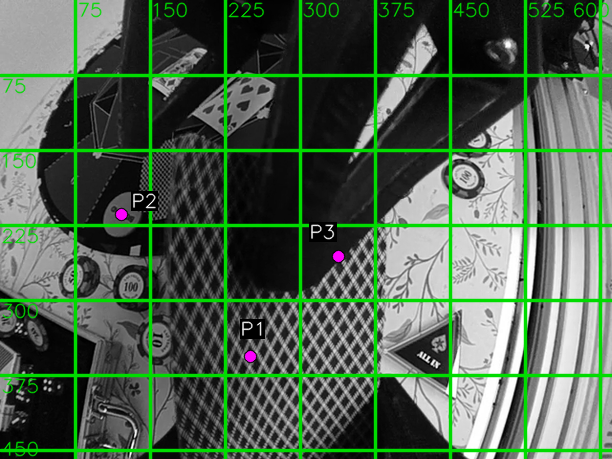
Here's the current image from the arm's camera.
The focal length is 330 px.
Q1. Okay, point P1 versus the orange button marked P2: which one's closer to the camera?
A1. point P1

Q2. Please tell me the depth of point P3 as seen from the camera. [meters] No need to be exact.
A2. 0.06

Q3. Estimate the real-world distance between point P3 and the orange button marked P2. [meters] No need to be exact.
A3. 0.29

